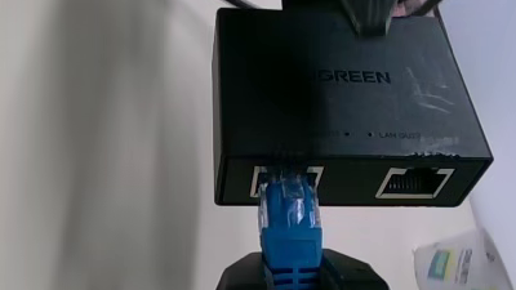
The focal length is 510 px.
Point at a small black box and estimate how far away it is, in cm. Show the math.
Position in the image: (368, 112)
Opposite edges: (214, 106), (473, 109)
Size in pixels = √((473 − 214)² + (109 − 106)²) = 259 px
True size ≈ 6.0 cm
Depth = focal length × true size / size in pixels = 510 × 6.0 / 259 = 11.8 cm
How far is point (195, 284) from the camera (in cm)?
20.3
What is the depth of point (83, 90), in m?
0.192
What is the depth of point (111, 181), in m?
0.186
